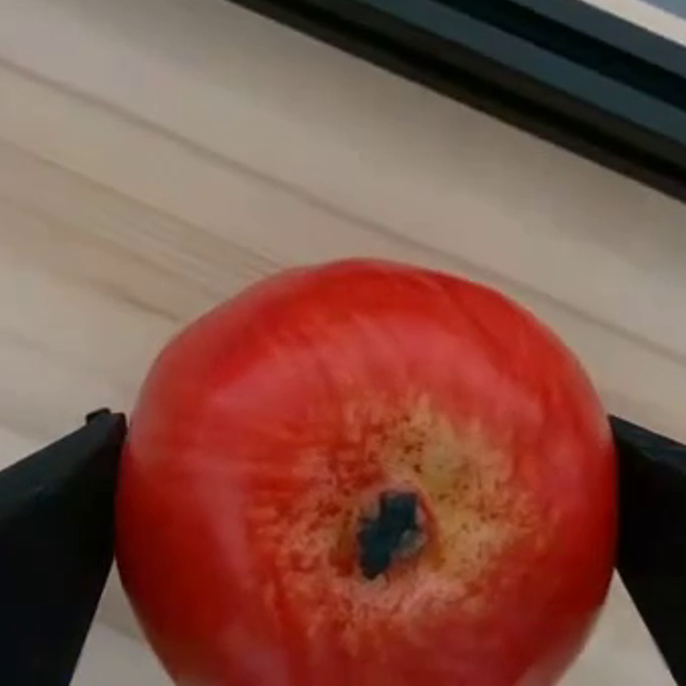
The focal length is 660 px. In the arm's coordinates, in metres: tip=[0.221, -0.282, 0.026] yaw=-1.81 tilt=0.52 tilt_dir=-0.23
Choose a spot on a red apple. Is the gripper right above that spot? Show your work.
Red apple: at (369, 472)
Going straight down, the gripper lands at: (366, 438)
Gap right in the image ≈ -0.003 m
Gap up in the image ≈ -0.004 m
Image right, in the arm's axes = (cos(yaw), sin(yaw)) = (cos(-1.81), sin(-1.81)) = (-0.237, -0.972)
Image up, in the arm's axes = (-sin(yaw), cos(yaw)) = (0.972, -0.237)
Move = gap right * image right + gap up * image up = -0.003 * (-0.237, -0.972) + (-0.004) * (0.972, -0.237) = (-0.003, 0.004) m
Target = tip + move = (0.221, -0.282) + (-0.003, 0.004) = (0.218, -0.278) m
Distance to move = sqrt((-0.003)^2 + 0.004^2) = 0.005 m
Lined up (within 0.02 m)? 0.005 < 0.02, so yes
